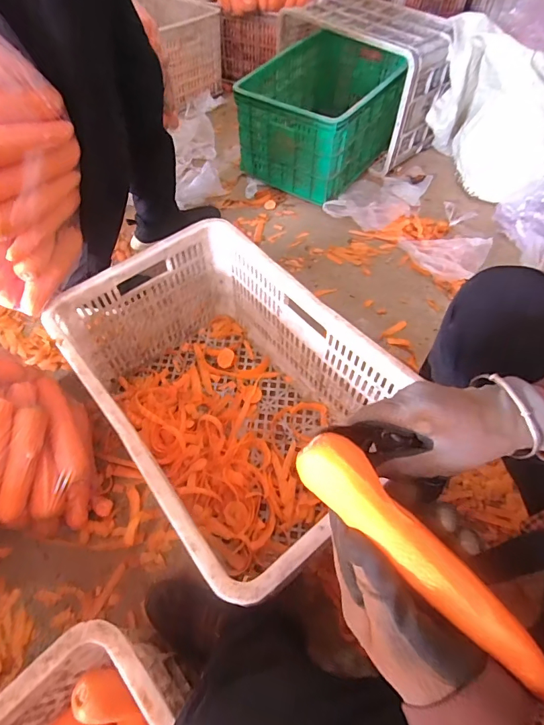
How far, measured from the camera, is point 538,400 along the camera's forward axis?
1.082 feet

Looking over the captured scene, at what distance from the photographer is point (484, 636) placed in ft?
0.950

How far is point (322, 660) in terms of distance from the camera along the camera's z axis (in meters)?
0.620

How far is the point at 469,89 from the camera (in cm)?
115.6

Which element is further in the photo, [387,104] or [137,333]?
[387,104]

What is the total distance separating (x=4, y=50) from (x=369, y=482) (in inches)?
24.53

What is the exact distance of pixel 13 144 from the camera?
474 mm

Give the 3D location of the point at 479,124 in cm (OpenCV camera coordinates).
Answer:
(57.6, -67.8, 115.6)

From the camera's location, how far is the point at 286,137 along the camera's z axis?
3.606ft

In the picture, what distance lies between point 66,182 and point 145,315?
268 millimetres

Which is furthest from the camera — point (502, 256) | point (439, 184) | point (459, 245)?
point (439, 184)

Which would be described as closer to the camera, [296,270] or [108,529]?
[108,529]

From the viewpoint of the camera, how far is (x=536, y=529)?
398 millimetres

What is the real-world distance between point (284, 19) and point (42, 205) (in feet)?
3.691

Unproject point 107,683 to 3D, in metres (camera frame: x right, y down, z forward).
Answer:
(-0.186, 0.352, 0.462)

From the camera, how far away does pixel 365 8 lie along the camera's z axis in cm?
120.9

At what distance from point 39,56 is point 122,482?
67.9 centimetres

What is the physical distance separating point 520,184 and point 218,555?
1.218 metres

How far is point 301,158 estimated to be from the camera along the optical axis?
3.652 ft

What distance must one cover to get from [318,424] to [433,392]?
50.5cm

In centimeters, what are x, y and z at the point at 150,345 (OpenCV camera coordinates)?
(-26.3, -4.1, 84.9)

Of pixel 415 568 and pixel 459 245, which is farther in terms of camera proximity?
pixel 459 245

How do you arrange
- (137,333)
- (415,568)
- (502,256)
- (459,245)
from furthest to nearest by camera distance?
(502,256) → (459,245) → (137,333) → (415,568)
